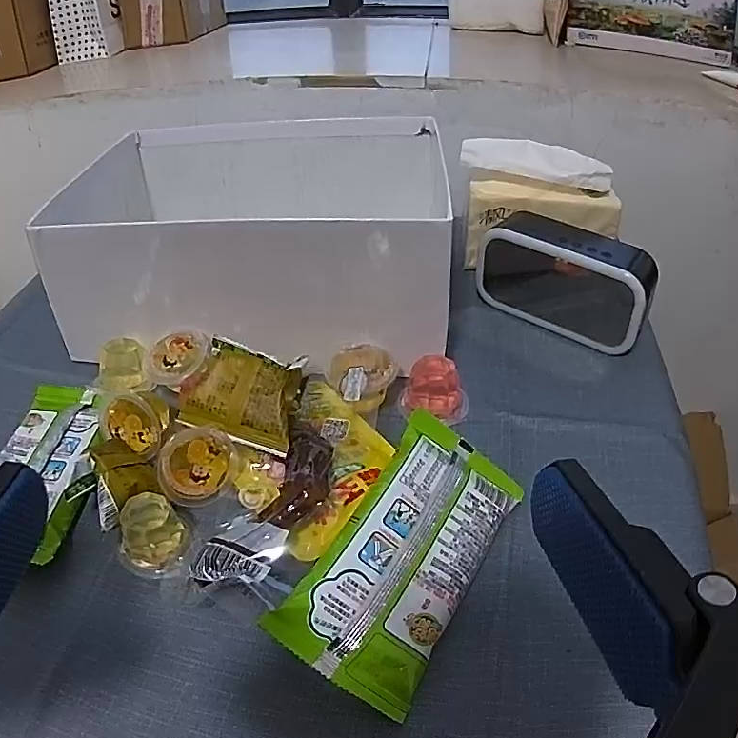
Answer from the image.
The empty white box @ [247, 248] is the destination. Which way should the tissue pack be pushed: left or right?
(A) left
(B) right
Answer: (A) left
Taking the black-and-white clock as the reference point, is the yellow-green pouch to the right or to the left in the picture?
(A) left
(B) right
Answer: (A) left
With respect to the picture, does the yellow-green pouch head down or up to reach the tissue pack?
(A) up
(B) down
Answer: (A) up
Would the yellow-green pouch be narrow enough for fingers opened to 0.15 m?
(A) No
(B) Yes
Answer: (B) Yes
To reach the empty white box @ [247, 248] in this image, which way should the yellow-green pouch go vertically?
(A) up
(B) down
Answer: (A) up
